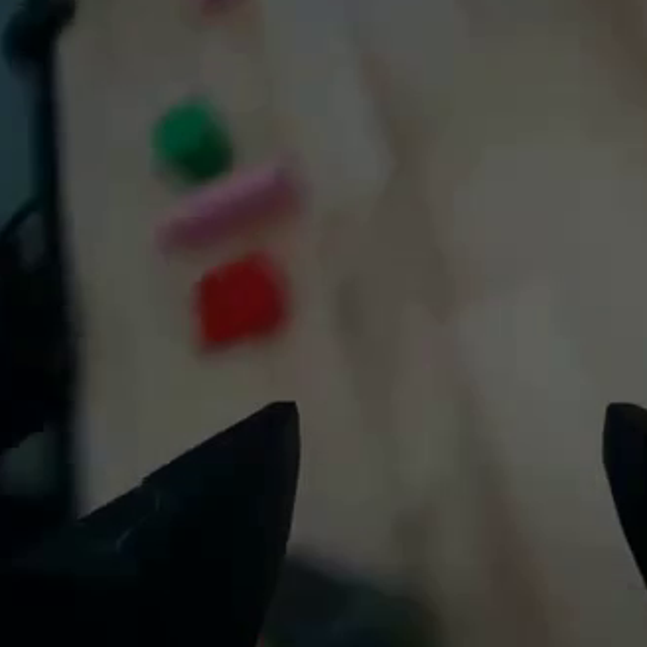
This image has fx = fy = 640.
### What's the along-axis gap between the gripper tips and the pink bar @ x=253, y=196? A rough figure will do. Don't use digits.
two hundred twenty-six millimetres

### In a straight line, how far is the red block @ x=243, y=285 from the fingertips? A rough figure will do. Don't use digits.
two hundred fifteen millimetres

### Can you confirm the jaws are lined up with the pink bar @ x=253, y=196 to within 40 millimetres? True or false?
false

